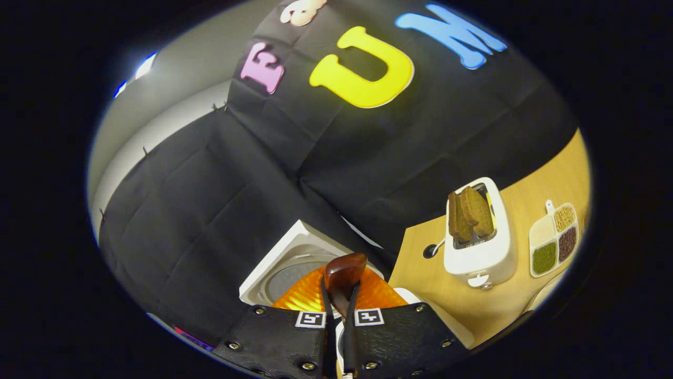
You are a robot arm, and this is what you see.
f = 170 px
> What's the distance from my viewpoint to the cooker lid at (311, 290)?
0.095 m
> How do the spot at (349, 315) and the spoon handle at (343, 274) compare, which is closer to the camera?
The spot at (349, 315)
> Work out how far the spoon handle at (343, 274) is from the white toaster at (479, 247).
0.256 m
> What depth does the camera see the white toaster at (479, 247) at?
0.197 m
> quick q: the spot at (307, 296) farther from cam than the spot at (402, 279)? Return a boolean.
False
